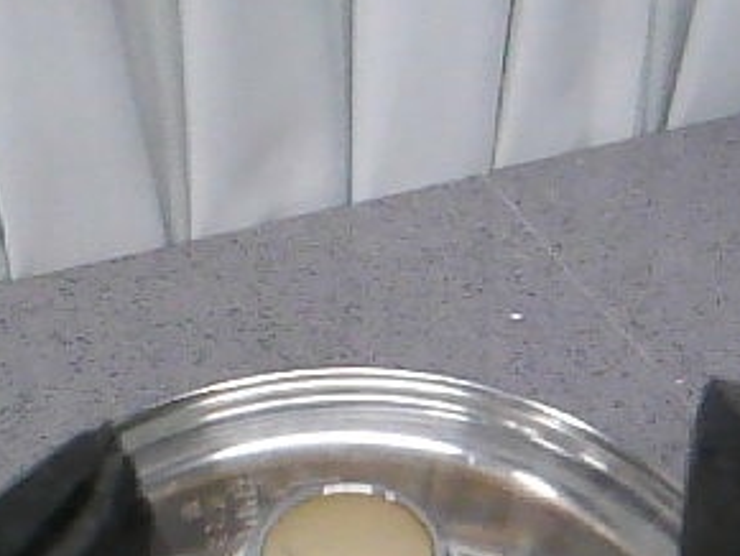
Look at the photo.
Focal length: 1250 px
> Find out if point (728, 434) is farther than 5.4 cm from the camera
Yes
> What is the true 3D distance from point (307, 383) to point (381, 391)?
2.4 cm
> Taking point (307, 383) as the reference, how far behind it is point (575, 220) in depth?
31.2 cm
> Measure how far point (626, 422) and point (562, 121) are from each other.
23.9 cm
